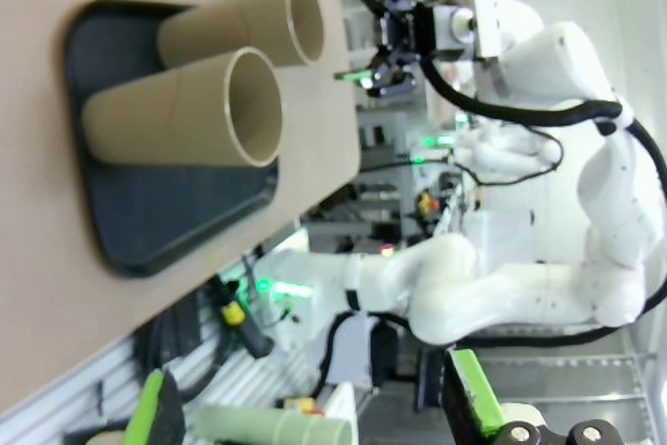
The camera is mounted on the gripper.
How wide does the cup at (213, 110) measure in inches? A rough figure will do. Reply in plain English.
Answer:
The cup at (213, 110) is roughly 3 inches across.
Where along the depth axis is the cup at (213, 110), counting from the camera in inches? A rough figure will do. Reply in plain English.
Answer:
Relative to the camera, the cup at (213, 110) sits at a depth of 13 inches.
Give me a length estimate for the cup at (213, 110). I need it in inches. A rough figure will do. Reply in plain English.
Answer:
The real-world length of the cup at (213, 110) comes to approximately 7 inches.
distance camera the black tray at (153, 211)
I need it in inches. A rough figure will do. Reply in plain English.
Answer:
The distance between the lens and the black tray at (153, 211) is 19 inches.
